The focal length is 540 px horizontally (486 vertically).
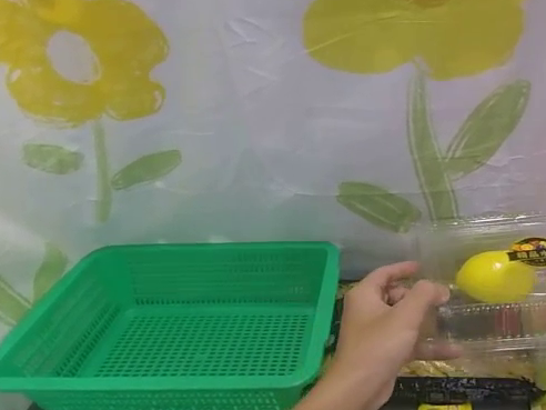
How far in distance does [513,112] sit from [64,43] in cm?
47.8

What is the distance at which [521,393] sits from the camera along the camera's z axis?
543 mm

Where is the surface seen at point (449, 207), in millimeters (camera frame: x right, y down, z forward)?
(225, 4, 663)

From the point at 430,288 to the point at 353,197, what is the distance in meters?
0.279

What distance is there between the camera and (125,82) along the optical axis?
24.01 inches

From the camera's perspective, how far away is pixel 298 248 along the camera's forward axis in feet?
2.440

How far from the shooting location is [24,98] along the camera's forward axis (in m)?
0.609

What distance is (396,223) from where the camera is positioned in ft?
2.285

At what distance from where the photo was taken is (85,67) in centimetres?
59.4

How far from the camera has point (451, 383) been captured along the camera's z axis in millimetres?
567

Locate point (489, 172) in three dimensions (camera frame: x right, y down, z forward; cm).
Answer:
(26.2, -4.3, 62.0)

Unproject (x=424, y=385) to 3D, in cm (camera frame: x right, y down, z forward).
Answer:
(16.6, 22.1, 57.5)

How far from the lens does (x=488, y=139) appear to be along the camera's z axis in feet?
1.936

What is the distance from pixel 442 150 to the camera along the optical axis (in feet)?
1.980
